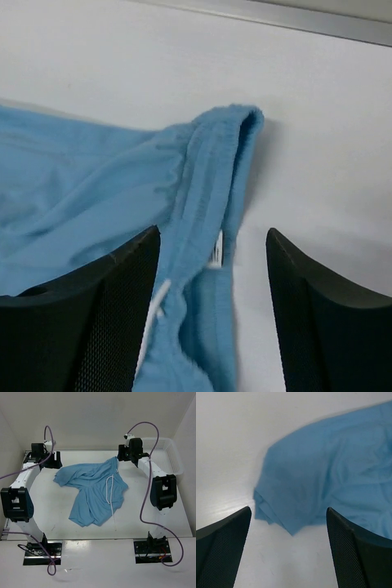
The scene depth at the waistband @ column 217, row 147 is 258 mm.
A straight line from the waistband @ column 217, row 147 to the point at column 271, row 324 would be 158 mm long.
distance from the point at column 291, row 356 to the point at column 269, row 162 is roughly 215 mm
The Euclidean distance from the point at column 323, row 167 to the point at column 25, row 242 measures 297 mm.
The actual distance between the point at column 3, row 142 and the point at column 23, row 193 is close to 62 mm.
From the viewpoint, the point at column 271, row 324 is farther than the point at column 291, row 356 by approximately 181 mm.
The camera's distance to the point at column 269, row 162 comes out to 287 mm.
